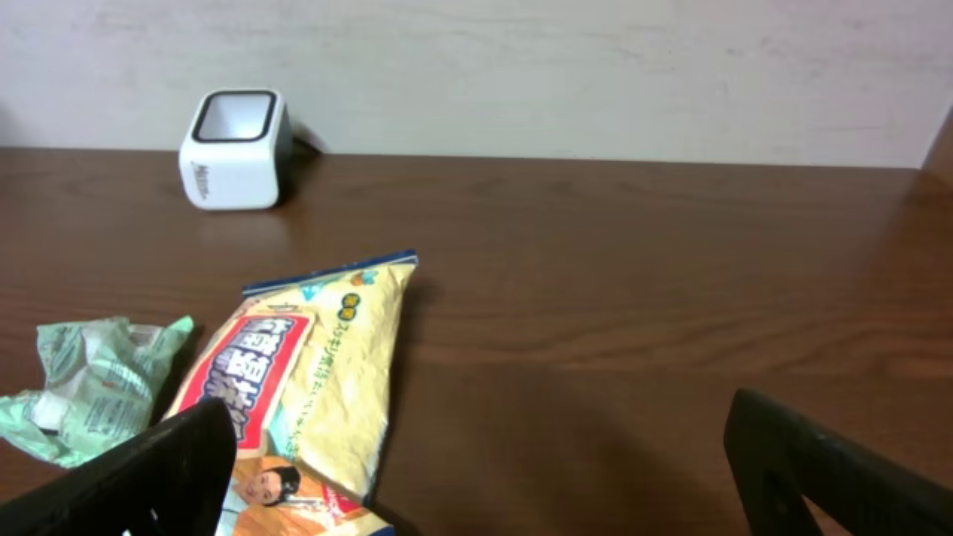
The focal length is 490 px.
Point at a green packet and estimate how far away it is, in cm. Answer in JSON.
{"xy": [107, 356], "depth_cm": 25.8}
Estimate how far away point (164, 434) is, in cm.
7.7
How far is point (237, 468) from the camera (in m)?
0.21
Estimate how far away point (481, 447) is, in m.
0.26
